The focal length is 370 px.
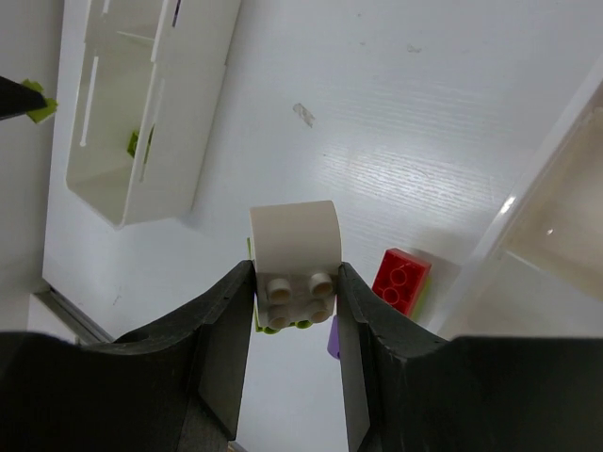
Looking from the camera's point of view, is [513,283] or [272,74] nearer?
[513,283]

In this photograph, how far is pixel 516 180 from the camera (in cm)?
26.5

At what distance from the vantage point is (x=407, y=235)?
0.311m

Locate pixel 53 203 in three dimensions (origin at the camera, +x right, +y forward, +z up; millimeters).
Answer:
(-477, 680, 36)

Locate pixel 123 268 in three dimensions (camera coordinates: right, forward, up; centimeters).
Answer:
(-28.1, 55.6, -6.9)

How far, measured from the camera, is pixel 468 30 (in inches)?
10.96

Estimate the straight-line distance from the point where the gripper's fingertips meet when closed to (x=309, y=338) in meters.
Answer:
0.243

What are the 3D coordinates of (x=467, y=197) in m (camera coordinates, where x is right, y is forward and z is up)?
(0.122, 0.284, 0.020)

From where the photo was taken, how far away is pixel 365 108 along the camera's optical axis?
328mm

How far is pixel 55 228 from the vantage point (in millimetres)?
682

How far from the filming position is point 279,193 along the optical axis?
0.386 meters

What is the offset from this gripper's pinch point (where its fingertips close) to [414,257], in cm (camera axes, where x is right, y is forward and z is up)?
(8.6, 13.5, -0.7)

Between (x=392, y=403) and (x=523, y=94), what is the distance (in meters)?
0.274

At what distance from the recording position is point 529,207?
25.6 cm

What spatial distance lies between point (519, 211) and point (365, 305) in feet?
0.468

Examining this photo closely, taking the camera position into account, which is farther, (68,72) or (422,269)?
(68,72)

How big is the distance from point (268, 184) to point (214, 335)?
1.038 feet

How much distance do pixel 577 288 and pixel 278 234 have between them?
22.7 centimetres

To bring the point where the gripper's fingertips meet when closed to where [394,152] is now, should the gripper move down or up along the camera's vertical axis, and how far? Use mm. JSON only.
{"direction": "up", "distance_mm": 80}

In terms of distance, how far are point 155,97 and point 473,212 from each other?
12.20 inches

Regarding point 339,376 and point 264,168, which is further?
point 264,168

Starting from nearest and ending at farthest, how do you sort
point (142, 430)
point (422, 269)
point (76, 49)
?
point (142, 430), point (422, 269), point (76, 49)

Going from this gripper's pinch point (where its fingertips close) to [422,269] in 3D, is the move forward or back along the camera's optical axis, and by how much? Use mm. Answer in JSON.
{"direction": "forward", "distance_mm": 115}

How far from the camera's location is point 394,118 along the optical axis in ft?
1.030

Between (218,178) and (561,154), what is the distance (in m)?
0.335

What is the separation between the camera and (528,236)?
10.27 inches

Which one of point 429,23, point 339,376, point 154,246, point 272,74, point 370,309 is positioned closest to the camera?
point 370,309
